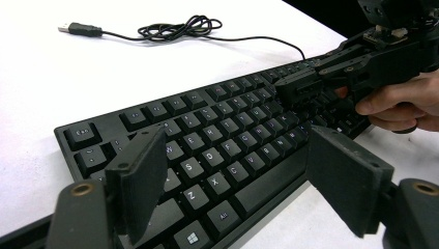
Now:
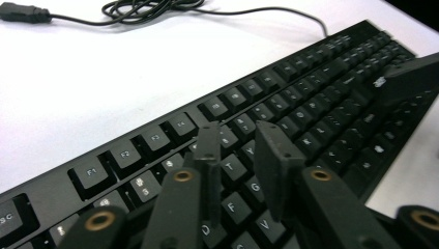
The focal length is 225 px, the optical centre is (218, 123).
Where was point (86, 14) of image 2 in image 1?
[123, 31]
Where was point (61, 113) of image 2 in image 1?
[109, 90]
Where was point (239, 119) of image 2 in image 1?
[234, 99]
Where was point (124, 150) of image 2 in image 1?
[156, 106]
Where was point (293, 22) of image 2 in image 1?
[279, 50]
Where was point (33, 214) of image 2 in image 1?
[98, 134]
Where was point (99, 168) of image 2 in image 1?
[140, 114]
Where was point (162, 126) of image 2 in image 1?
[181, 97]
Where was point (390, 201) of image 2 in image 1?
hidden
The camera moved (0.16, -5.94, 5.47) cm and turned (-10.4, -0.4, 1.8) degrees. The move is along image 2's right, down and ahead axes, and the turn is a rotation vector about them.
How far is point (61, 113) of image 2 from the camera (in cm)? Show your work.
Match in image 1: (109, 90)
Lens distortion: small
Without the rotation = (109, 90) rotated by (10.4, 0.4, -1.8) degrees = (105, 50)
Parallax in y = 50 - 113 = -63 px
Pixels from centre = 50 - 123 = -73 px
Depth = (focal length · move down - pixels from centre · move ahead) / parallax = (225 · (-5.94) - (-73) · 5.47) / (-63) = (-1336.5 - (-399.31)) / (-63) = -937.19 / (-63) = 14.9 cm
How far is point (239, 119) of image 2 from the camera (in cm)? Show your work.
Match in image 1: (234, 99)
Lens distortion: small
Without the rotation = (234, 99) rotated by (10.4, 0.4, -1.8) degrees = (235, 56)
Parallax in y = 56 - 119 = -63 px
Pixels from centre = 56 - 123 = -67 px
Depth = (focal length · move down - pixels from centre · move ahead) / parallax = (225 · (-5.94) - (-67) · 5.47) / (-63) = (-1336.5 - (-366.49)) / (-63) = -970.01 / (-63) = 15.4 cm
